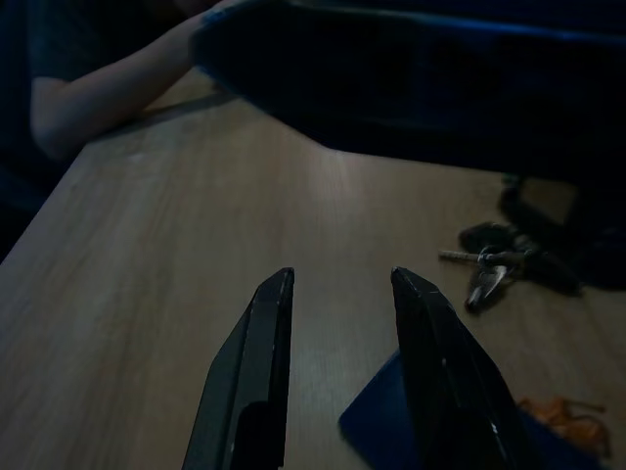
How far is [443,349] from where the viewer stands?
0.075 m

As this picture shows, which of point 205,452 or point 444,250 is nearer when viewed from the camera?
point 205,452

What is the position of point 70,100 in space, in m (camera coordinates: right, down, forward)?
(-0.325, -0.183, 0.514)

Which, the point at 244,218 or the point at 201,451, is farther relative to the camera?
the point at 244,218

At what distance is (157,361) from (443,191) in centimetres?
27.9

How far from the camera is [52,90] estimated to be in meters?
0.529

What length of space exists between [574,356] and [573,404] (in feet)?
0.101

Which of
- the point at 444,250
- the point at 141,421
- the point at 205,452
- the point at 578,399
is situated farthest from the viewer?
the point at 444,250

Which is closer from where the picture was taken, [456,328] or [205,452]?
[205,452]

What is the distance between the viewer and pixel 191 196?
0.408 m

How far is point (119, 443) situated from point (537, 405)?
0.248m

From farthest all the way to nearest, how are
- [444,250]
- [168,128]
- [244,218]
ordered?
[168,128] → [244,218] → [444,250]

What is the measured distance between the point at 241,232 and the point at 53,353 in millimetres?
173

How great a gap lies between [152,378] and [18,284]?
0.191 metres

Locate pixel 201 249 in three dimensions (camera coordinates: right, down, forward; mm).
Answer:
(-99, 12, 348)

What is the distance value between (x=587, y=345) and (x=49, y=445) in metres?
0.340

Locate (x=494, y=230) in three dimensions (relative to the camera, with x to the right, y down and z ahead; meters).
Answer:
(0.143, -0.004, 0.303)

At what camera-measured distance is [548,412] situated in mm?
210

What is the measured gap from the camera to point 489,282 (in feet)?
0.895

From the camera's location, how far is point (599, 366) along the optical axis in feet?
0.735

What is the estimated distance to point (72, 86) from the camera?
52.0 cm

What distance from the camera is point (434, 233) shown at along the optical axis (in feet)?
1.060

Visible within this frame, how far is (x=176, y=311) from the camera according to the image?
0.988 feet
